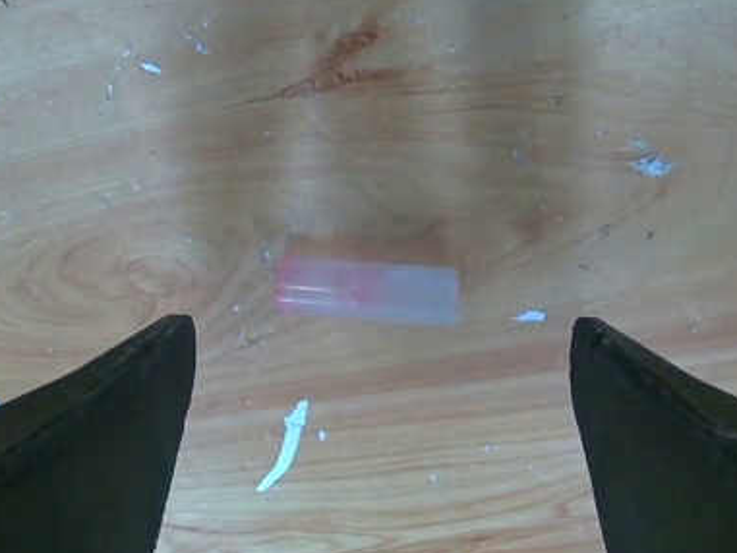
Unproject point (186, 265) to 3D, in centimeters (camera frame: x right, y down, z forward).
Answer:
(-4.0, -0.3, 16.7)

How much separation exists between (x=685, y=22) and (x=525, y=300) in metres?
0.066

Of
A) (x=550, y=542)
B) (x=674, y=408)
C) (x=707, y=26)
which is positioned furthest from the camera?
(x=550, y=542)

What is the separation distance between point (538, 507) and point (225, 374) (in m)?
0.090

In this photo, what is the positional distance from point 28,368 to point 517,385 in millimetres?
118

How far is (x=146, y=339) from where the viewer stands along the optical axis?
0.429 ft

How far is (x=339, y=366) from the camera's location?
0.589 ft

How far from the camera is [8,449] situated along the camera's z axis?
0.085 metres

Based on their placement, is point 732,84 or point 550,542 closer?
point 732,84

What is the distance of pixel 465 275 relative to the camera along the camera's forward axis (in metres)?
0.165

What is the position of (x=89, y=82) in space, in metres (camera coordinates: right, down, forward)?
(-0.054, -0.038, 0.146)

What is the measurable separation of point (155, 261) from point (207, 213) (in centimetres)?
1.8

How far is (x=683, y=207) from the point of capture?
154mm

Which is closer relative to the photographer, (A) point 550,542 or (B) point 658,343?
(B) point 658,343

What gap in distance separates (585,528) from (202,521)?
104 mm

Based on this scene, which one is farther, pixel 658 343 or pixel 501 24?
pixel 658 343

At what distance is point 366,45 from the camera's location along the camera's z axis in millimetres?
140

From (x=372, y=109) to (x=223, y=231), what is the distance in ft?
0.139

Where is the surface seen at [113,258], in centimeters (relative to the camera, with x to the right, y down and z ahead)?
(-5.6, -0.4, 16.7)

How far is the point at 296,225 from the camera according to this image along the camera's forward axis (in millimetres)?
160

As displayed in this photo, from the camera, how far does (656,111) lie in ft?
0.471

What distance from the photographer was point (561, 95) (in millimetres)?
143

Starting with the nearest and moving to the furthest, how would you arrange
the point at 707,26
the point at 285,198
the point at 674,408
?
the point at 674,408, the point at 707,26, the point at 285,198
